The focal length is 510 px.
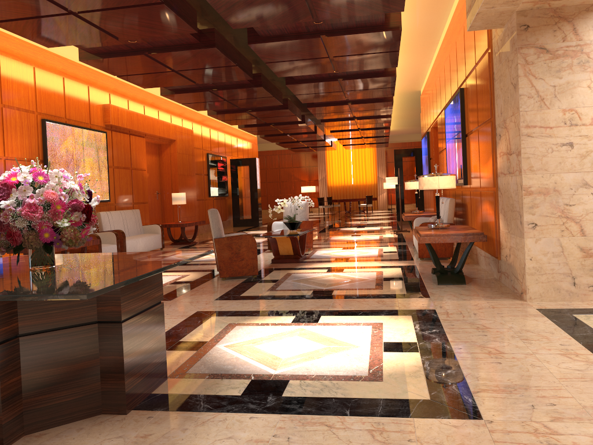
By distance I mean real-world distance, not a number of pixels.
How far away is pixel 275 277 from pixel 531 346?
390 cm

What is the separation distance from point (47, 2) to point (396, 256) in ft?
20.1

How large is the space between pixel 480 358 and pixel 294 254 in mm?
5262

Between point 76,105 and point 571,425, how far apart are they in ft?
31.4

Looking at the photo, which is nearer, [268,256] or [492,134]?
[492,134]

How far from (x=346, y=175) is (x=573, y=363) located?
87.0 ft

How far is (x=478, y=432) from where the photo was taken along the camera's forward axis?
7.65 feet

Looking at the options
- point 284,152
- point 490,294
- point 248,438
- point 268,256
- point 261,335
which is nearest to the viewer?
point 248,438

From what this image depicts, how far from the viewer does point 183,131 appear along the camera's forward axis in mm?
14539

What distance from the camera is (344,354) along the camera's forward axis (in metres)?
3.52

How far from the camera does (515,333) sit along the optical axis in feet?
12.6

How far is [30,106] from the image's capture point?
27.7 feet

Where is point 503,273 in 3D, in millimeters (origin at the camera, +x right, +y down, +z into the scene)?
(2325, 800, 5763)

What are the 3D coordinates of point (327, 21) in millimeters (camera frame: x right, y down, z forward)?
(410, -2386, 6797)

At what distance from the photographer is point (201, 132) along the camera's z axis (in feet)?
53.9

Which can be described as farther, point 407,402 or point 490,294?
point 490,294

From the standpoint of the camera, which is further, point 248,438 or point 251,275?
point 251,275

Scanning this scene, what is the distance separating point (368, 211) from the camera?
2696cm

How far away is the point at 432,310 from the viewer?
4690 mm

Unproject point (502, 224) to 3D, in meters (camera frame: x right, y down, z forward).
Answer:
(2.29, 0.25, 5.72)

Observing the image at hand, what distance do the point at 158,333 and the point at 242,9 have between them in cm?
415

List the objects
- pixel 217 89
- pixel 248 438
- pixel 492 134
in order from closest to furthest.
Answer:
pixel 248 438, pixel 492 134, pixel 217 89

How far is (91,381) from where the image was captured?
2689 mm
